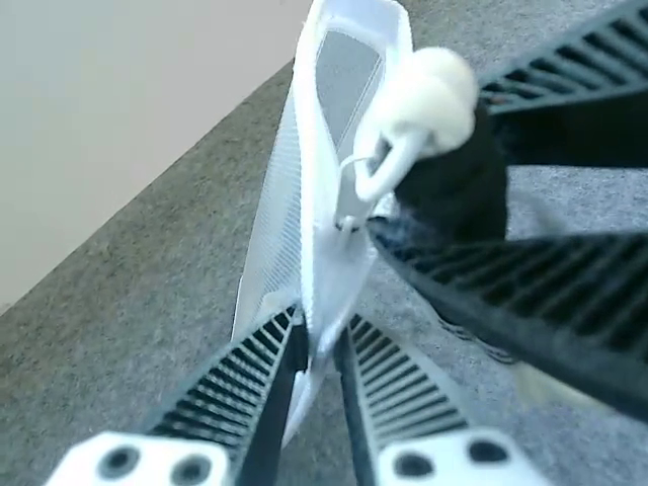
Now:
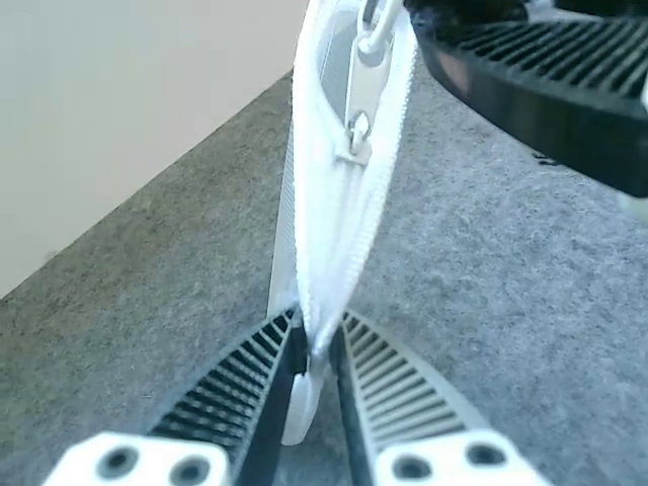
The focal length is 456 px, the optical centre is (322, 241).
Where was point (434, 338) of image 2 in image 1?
hidden
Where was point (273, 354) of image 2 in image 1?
on the gripper
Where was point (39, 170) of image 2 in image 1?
out of view
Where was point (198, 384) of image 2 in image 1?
on the gripper
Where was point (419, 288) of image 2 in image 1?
hidden
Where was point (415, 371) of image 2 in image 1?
on the gripper
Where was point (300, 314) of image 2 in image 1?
on the gripper
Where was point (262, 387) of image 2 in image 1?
on the gripper
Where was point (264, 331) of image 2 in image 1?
on the gripper
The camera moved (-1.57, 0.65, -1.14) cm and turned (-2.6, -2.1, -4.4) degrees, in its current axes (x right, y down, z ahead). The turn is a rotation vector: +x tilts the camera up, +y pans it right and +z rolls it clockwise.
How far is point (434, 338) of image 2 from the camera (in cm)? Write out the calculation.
In image 1: hidden, so can't triangulate
Estimated depth: about 27.7 cm
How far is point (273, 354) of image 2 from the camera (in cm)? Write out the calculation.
In image 1: it moves with the camera, so can't triangulate
Estimated depth: about 11.5 cm
